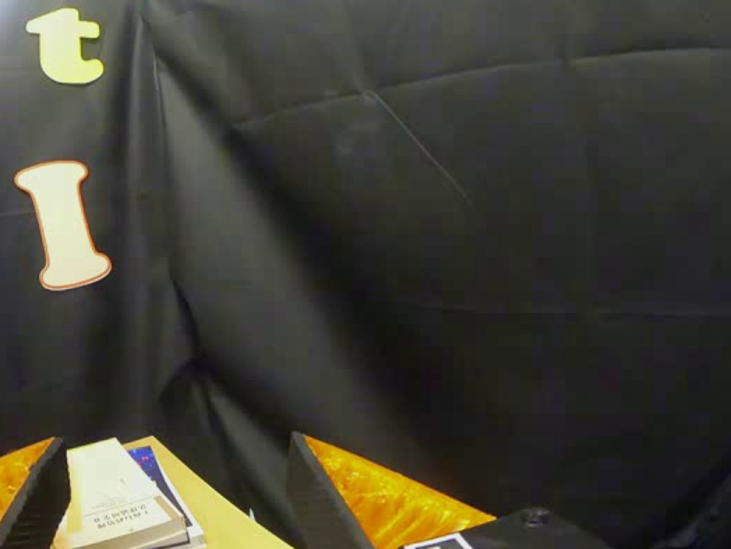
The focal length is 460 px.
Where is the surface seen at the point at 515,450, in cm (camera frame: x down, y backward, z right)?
(31.6, -67.0, 28.0)

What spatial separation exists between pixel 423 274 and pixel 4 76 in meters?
0.97

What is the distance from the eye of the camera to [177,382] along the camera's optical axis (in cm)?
97.1

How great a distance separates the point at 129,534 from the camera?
423 mm

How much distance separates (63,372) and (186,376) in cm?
30.2

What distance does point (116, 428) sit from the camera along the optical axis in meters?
0.86

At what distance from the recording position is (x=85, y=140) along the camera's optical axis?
0.82 metres

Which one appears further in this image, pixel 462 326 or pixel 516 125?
pixel 462 326

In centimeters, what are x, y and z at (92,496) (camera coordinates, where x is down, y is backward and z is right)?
(37.7, -47.8, -34.7)

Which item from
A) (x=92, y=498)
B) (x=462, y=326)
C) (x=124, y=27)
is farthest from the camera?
(x=124, y=27)

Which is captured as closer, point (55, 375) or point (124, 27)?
point (55, 375)

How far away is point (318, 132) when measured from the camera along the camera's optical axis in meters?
0.73

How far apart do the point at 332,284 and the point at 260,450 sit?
0.50 meters

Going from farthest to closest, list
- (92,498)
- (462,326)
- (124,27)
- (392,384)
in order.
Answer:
1. (124,27)
2. (392,384)
3. (462,326)
4. (92,498)

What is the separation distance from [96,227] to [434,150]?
72.8cm

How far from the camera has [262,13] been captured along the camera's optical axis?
73.8cm

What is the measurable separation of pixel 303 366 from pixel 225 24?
836 millimetres

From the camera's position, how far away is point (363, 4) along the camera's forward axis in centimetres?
63.1

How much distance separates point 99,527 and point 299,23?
97.6 centimetres

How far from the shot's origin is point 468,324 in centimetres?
67.8

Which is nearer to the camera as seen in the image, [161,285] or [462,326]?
[462,326]

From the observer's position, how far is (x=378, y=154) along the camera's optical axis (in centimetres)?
68.6

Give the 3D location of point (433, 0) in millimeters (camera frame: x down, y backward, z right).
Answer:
(-455, -571, 156)
